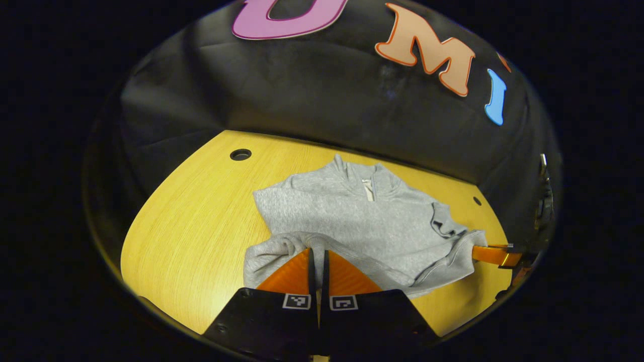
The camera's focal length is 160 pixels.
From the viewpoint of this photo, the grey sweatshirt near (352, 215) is 24.7cm away.
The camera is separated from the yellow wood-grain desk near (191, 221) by 18.2cm.
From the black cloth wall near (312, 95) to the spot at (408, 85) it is 24.3cm.
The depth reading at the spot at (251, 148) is 36.1cm.
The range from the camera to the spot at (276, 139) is 41.6cm.
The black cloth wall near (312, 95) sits 32.5cm from the camera.
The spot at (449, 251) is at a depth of 20.0cm.
